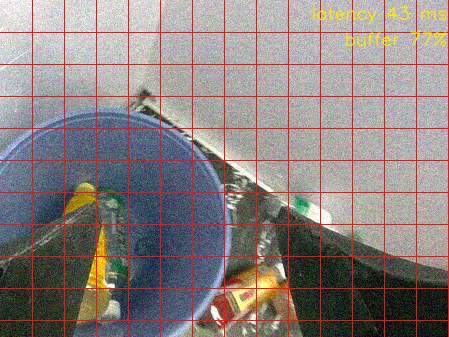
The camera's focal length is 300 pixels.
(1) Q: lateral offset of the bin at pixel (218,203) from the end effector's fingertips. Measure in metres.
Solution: right: 0.034
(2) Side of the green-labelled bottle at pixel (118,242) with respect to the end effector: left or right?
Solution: left
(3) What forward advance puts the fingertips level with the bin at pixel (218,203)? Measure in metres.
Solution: 0.122
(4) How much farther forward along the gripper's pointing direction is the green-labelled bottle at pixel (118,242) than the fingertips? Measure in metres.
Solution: 0.122
